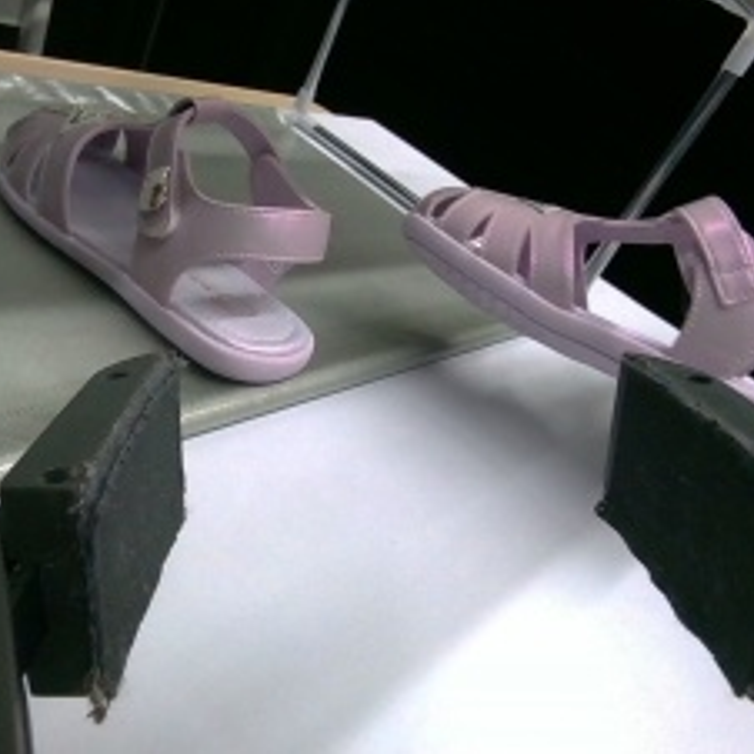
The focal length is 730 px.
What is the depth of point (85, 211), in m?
0.285
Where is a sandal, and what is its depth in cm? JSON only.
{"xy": [188, 251], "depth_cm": 23.7}
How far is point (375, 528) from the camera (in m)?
0.231
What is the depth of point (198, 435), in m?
0.233
